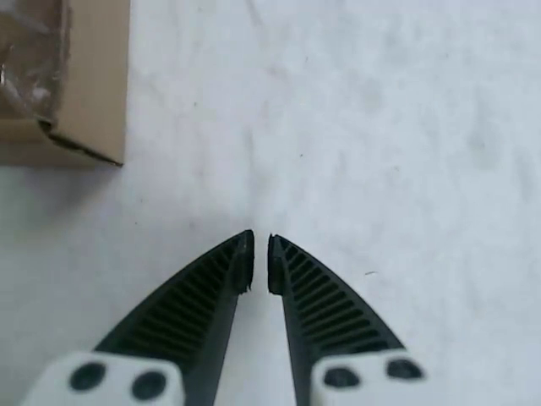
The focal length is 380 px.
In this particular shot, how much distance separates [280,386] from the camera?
0.151m

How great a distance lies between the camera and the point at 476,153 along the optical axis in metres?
0.156

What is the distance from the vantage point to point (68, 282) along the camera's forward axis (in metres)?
0.148

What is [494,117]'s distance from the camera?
0.514ft

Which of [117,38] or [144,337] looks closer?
[144,337]

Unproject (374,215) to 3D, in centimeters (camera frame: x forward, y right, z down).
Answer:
(15.5, 3.9, 0.5)

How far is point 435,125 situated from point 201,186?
9.8 cm

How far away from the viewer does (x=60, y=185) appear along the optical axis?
14.9cm

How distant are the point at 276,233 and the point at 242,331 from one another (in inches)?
1.63

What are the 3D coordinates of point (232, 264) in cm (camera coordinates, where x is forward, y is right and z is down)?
(11.9, -1.4, 1.9)

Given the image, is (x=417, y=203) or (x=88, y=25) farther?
(x=417, y=203)

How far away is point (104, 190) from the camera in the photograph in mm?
150

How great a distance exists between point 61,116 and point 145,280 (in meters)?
0.074

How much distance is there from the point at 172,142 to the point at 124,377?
0.099m

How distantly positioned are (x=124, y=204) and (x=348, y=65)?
10.6 cm

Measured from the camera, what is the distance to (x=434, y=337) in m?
0.153

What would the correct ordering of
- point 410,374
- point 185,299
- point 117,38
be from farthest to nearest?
1. point 117,38
2. point 185,299
3. point 410,374

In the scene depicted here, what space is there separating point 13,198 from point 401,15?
173 mm

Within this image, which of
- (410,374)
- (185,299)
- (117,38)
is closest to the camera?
(410,374)

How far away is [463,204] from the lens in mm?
155

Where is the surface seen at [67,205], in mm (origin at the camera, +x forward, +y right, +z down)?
(149, -82, 1)

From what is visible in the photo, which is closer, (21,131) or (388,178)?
(21,131)

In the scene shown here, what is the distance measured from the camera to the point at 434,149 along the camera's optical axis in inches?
6.15
